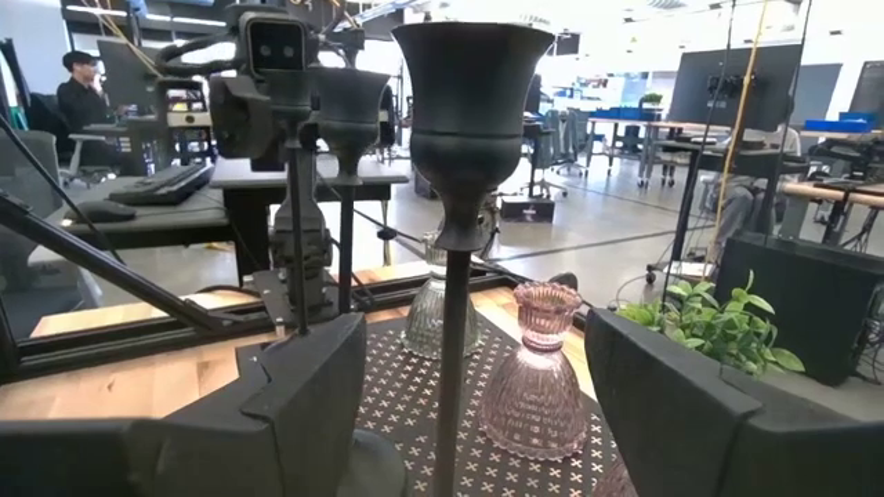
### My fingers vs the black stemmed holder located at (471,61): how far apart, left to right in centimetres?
left 0.4

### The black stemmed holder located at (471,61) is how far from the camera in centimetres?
8.2

